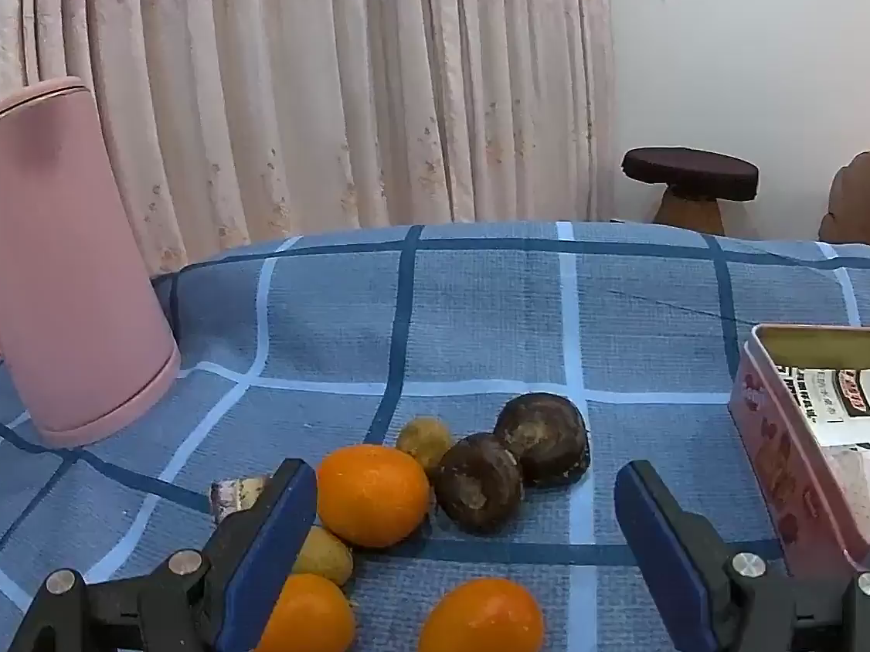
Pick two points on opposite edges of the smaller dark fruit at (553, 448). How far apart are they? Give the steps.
Actual size ~ 4.5 cm
Edges: (520, 396), (574, 482)
Size in pixels = sqrt((574 - 520)**2 + (482 - 396)**2) = 102 px
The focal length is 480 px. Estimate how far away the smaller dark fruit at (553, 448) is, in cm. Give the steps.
Distance = focal length * actual size / size in pixels = 480 * 4.5 / 102 = 21.2 cm
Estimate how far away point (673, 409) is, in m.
0.240
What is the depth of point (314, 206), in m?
1.122
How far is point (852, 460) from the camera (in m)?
0.180
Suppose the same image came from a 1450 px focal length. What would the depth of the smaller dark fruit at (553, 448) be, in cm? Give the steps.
Distance = focal length * actual size / size in pixels = 1450 * 4.5 / 102 = 64.0 cm
